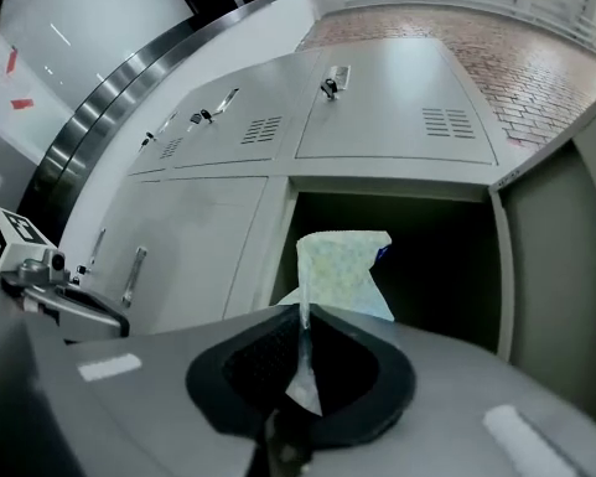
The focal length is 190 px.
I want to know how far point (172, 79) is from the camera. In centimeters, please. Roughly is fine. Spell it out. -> fifty centimetres
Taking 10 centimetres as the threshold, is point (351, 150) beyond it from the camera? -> yes
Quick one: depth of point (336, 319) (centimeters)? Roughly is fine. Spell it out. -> nine centimetres
